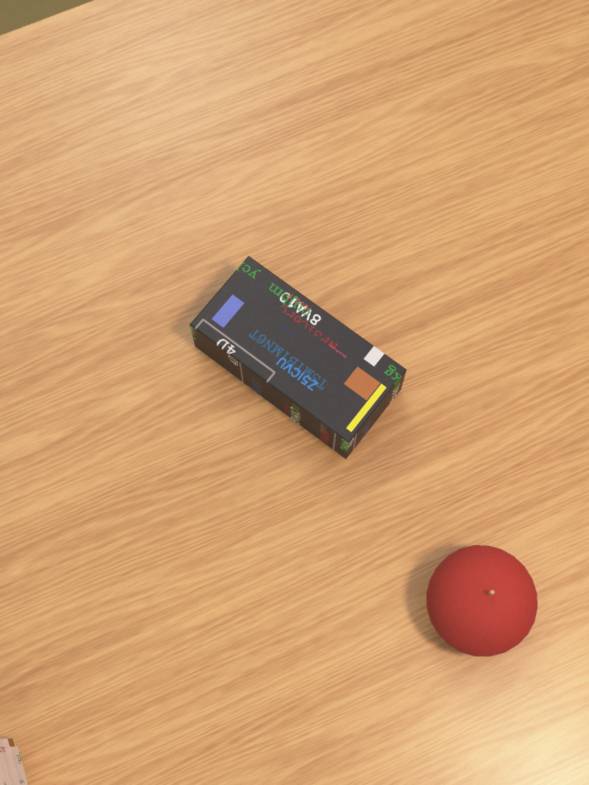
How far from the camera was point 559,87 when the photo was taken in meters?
0.88

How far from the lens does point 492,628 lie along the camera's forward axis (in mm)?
696

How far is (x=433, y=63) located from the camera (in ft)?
2.90

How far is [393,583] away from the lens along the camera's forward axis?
764 mm

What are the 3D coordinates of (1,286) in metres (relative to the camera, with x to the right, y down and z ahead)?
(-0.215, -0.078, 0.829)

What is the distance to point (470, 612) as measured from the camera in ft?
2.29

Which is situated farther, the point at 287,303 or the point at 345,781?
the point at 287,303

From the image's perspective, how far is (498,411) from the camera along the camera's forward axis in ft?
2.62

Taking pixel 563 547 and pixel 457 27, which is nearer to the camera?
pixel 563 547

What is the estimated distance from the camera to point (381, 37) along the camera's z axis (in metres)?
0.89

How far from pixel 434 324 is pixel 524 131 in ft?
0.57

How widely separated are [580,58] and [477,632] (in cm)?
46.5

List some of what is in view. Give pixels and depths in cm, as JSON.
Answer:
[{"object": "box", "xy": [297, 356], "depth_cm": 76.3}]

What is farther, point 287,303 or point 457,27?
point 457,27

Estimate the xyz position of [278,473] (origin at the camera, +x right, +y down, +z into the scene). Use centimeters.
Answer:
(-1.2, 5.7, 78.7)

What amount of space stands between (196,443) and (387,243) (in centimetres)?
20.7

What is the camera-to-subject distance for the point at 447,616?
27.74 inches

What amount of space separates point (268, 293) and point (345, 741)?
0.30m
